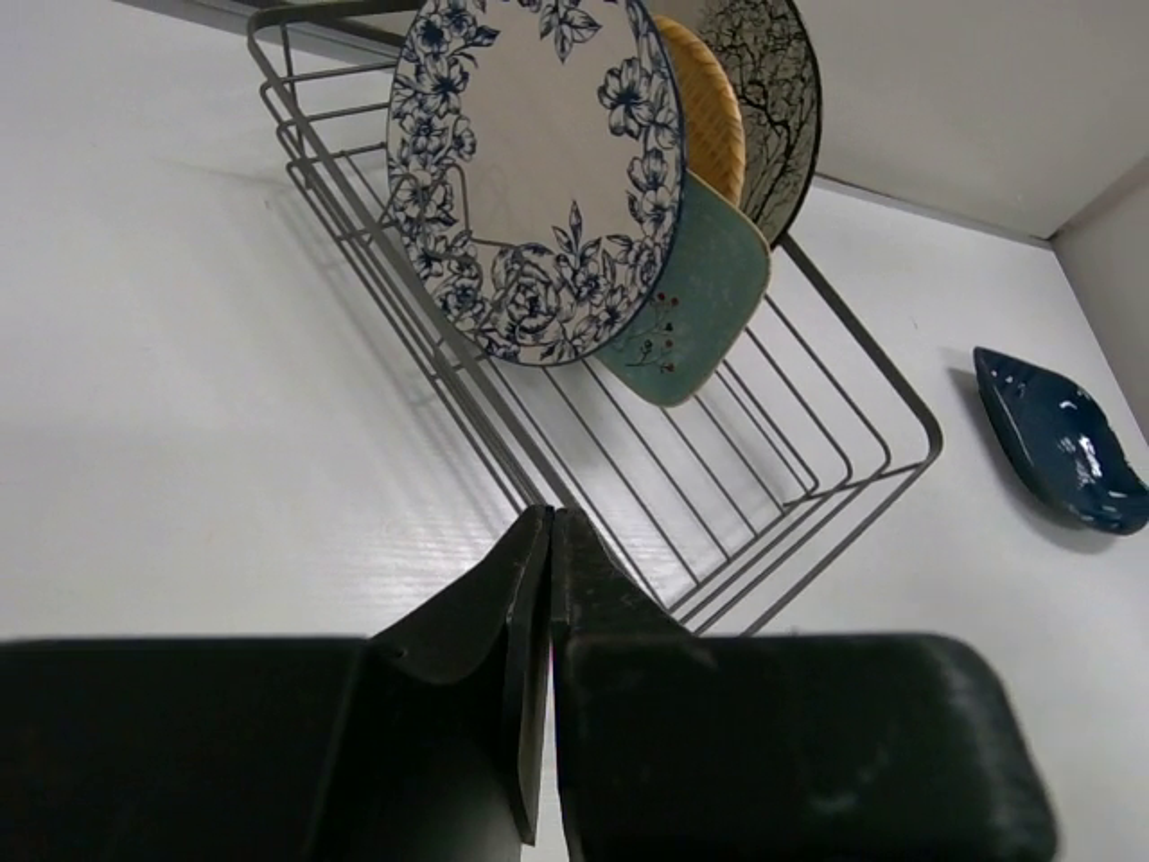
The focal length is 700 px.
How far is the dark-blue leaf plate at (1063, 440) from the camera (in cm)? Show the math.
True size ≈ 18.0 cm
Edges: (1008, 356), (1115, 534)
Size in pixels = √((1115 - 1008)² + (534 - 356)²) = 208 px
Depth = focal length · true size / size in pixels = 700 · 18.0 / 208 = 60.6 cm
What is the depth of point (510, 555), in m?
0.110
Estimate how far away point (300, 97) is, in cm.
49.0
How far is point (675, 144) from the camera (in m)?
0.321
